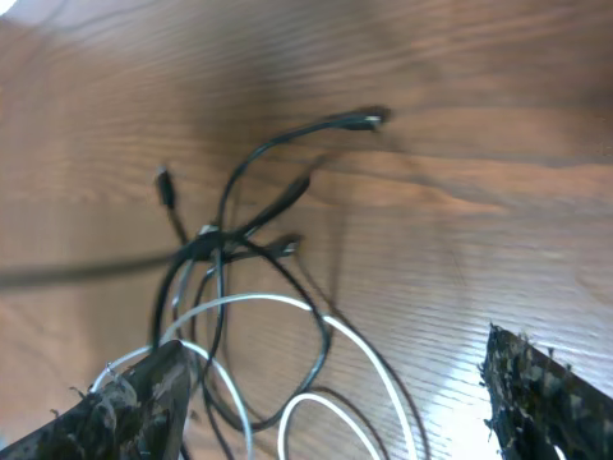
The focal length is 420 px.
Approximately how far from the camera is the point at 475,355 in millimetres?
195

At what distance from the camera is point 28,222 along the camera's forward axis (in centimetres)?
68.7

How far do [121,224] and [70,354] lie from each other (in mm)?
230

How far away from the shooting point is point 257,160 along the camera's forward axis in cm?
30.2

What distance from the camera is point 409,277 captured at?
0.219 meters

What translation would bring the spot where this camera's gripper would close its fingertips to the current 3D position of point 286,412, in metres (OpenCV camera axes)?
(-0.017, 0.089, 0.187)

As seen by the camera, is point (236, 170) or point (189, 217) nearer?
point (236, 170)

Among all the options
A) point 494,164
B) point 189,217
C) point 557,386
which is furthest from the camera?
point 189,217

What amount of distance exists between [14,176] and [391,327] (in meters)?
0.771

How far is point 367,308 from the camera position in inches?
9.33

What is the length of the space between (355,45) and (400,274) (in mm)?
136

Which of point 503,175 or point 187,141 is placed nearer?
point 503,175

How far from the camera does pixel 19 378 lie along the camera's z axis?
719mm

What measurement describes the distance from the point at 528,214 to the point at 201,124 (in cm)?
26.8

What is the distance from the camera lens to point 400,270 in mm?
223

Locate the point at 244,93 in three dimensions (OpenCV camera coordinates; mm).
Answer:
(-46, -102, 313)

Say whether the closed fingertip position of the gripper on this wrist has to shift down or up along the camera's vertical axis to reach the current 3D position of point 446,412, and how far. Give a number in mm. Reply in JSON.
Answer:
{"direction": "down", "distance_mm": 57}

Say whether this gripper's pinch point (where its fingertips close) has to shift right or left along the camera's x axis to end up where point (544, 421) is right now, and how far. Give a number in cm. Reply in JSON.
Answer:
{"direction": "right", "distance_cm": 3.4}

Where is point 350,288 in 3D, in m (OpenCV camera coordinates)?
(0.026, 0.034, 0.246)

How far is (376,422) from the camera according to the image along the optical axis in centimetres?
23.3

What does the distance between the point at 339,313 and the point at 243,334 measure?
0.313ft

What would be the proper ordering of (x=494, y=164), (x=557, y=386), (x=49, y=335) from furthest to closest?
(x=49, y=335)
(x=494, y=164)
(x=557, y=386)

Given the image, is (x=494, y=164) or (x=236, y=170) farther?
(x=236, y=170)

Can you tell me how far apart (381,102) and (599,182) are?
11.6 cm

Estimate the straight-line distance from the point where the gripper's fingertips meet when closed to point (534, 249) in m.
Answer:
0.129

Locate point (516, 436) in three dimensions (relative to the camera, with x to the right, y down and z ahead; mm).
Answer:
(40, 39, 77)

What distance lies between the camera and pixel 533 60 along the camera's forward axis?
0.177 meters
